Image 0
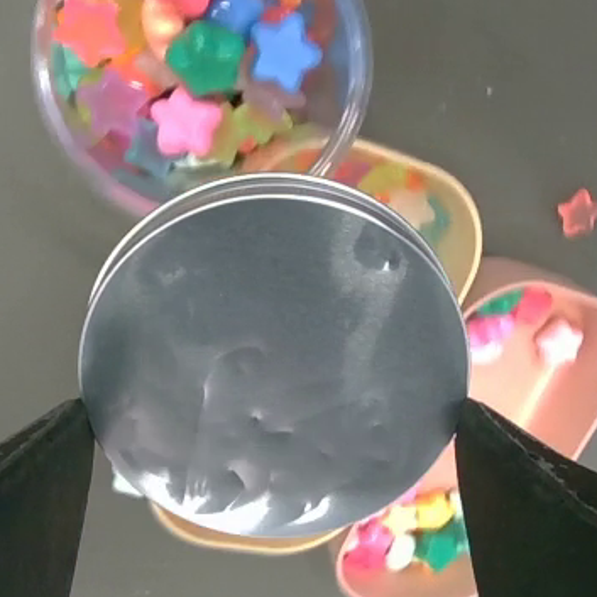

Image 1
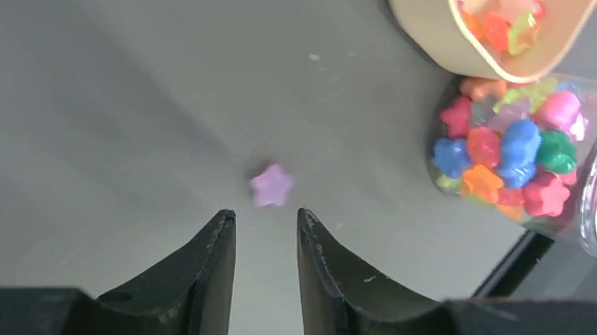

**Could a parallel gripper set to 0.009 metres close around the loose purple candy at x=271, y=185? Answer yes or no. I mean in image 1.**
no

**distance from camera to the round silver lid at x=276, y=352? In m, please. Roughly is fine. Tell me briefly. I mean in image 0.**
About 0.14 metres from the camera.

